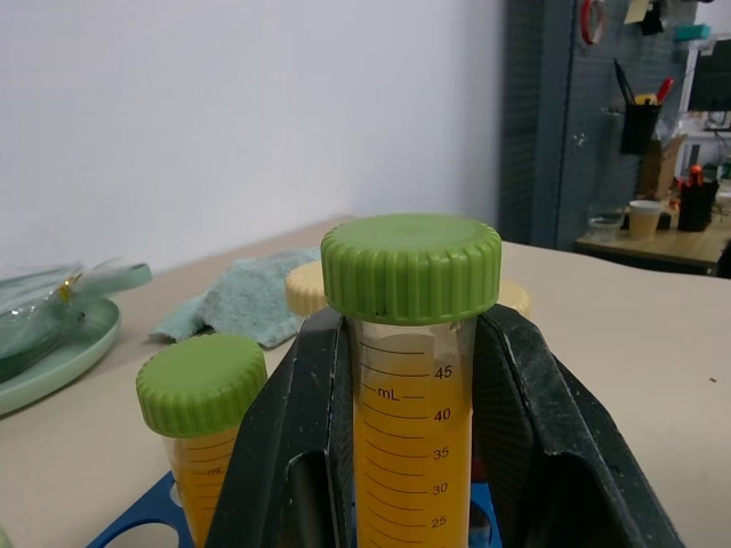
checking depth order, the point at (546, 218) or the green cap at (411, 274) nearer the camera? The green cap at (411, 274)
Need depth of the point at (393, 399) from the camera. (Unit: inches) 3.3 inches
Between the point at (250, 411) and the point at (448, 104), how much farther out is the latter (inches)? 34.3 inches
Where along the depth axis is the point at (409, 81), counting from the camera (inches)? 32.9 inches
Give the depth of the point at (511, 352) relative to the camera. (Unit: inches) 2.9 inches
